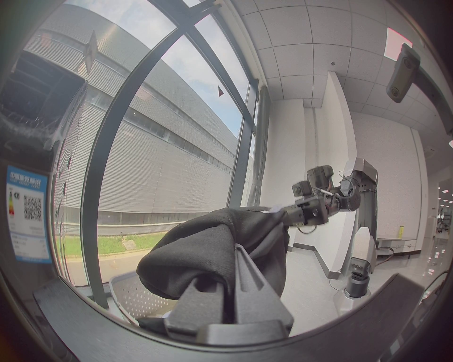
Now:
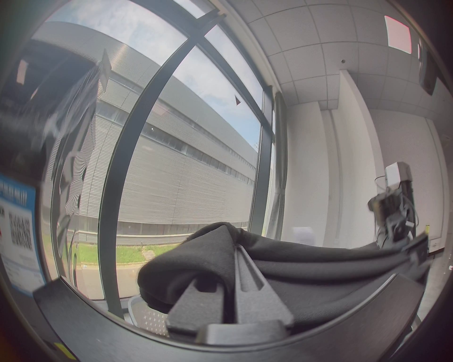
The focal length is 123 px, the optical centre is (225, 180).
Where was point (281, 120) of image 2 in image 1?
[264, 113]
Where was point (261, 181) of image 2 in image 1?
[239, 171]
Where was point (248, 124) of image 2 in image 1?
[231, 115]
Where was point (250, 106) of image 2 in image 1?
[233, 98]
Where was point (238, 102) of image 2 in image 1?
[221, 94]
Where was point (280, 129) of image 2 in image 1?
[261, 122]
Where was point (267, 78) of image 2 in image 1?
[254, 71]
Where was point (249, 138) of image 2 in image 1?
[232, 128]
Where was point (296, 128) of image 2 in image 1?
[278, 123]
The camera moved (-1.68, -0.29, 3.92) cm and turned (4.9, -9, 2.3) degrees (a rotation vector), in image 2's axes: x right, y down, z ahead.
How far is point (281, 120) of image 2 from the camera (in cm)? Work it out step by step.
Match in image 1: (264, 113)
Lens distortion: too large to triangulate
Estimated depth ≈ 178.5 cm
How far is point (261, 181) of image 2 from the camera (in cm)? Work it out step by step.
Match in image 1: (239, 171)
Lens distortion: small
With the camera's turn undone = (239, 171) rotated by (-4.9, 9, -2.3) degrees = (259, 180)
Disparity in x = 259 - 261 = -2 px, too small to triangulate
Estimated depth ≈ 153.2 cm
